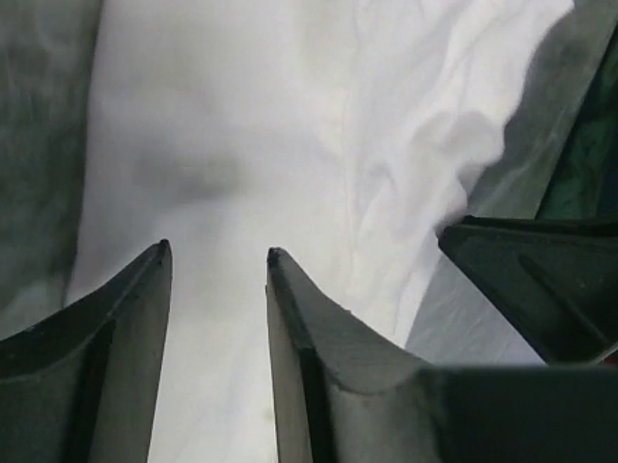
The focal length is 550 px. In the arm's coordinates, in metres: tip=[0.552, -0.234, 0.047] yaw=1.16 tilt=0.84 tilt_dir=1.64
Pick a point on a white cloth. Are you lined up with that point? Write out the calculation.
White cloth: at (327, 20)
Going straight down, the gripper lands at: (162, 222)
Offset right in the image ≈ 0.064 m
Offset up in the image ≈ 0.051 m
Image right, in the arm's axes = (cos(yaw), sin(yaw)) = (cos(1.16), sin(1.16)) = (0.399, 0.917)
Image up, in the arm's axes = (-sin(yaw), cos(yaw)) = (-0.917, 0.399)
Move = offset right × image right + offset up × image up = 0.064 × (0.399, 0.917) + 0.051 × (-0.917, 0.399) = (-0.021, 0.079) m
New position = tip + move = (0.552, -0.234) + (-0.021, 0.079) = (0.531, -0.155) m
Length of the move = √((-0.021)² + 0.079²) = 0.082 m
Lined up (within 0.02 m)? 0.082 ≥ 0.02, so no
